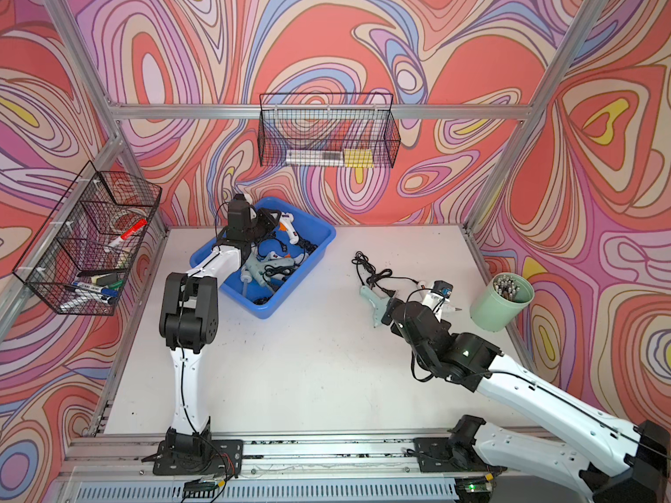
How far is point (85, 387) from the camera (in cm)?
82.8
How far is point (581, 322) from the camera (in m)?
0.768
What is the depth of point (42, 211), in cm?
68.3
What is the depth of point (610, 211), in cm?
69.5
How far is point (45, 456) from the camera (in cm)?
69.7
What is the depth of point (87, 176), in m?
0.817
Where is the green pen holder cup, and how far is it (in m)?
(504, 297), 0.847 m
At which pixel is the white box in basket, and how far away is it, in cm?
(322, 158), 84.9 cm
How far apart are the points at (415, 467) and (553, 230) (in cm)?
69.6
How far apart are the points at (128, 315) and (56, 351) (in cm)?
30.1
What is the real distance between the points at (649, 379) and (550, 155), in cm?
55.7
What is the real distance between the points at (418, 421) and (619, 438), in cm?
45.1
